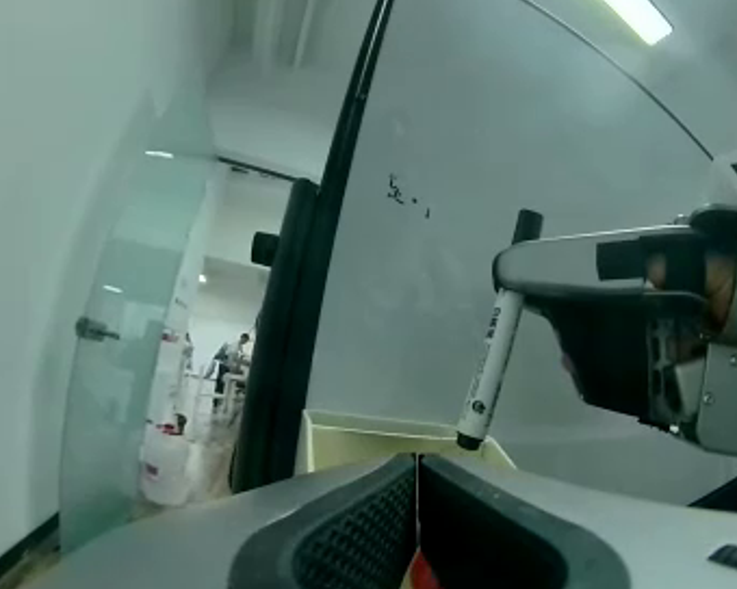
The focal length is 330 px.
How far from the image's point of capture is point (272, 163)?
7.778ft

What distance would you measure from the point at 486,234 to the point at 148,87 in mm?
1891

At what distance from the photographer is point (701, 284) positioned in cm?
10.2

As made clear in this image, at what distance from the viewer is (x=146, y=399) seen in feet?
5.955

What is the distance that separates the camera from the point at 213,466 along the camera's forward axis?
241.0cm

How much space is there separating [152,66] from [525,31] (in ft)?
5.769

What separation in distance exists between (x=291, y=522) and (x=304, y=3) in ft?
9.990

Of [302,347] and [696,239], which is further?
[302,347]

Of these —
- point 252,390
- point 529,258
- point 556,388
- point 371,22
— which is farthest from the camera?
point 371,22

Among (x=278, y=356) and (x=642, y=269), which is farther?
(x=278, y=356)

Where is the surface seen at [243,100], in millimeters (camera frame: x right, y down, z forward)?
(-1045, -1566, 2401)

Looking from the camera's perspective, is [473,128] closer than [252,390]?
No

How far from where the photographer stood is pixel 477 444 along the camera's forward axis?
0.153m

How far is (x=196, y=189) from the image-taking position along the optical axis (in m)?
2.120

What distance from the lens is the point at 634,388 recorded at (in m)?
0.139

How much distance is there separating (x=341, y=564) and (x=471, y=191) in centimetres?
32.1

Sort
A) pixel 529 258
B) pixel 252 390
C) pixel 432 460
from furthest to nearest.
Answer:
pixel 252 390
pixel 529 258
pixel 432 460

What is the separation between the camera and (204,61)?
6.261 ft

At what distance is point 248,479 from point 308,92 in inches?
120.50

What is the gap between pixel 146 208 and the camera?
1.604m

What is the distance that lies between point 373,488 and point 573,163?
1.542 ft

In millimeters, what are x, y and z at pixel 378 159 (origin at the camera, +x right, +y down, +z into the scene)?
(7, -126, 292)

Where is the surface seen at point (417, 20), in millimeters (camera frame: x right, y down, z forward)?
(55, -369, 360)
